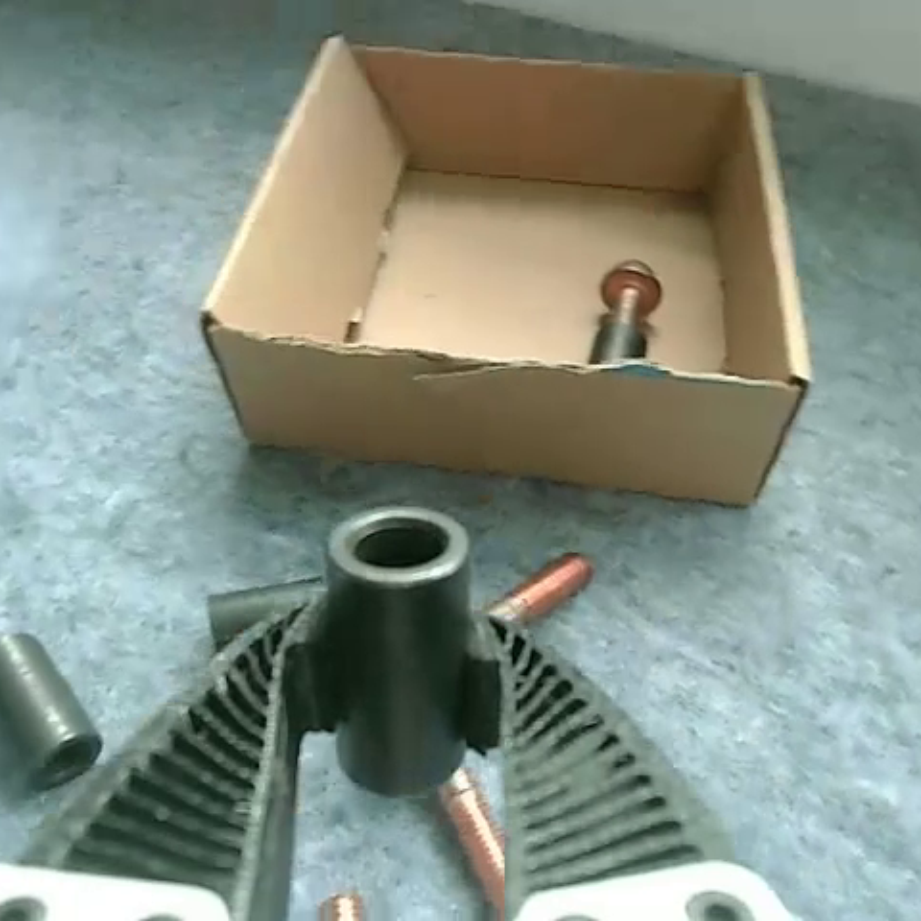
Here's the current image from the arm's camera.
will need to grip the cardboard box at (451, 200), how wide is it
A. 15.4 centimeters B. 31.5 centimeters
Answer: A. 15.4 centimeters
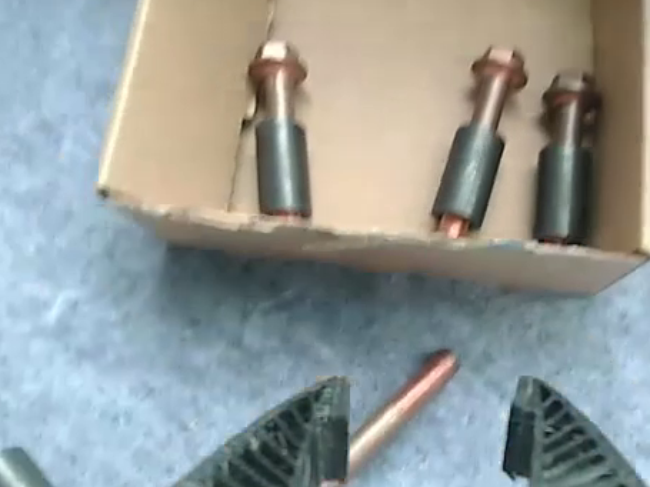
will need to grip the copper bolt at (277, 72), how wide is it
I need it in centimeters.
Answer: 1.8 centimeters
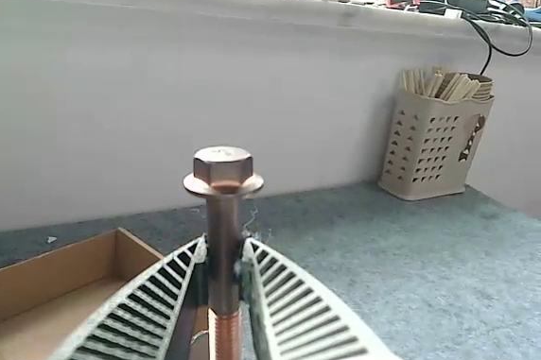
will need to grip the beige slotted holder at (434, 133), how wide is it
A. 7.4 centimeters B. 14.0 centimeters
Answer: B. 14.0 centimeters
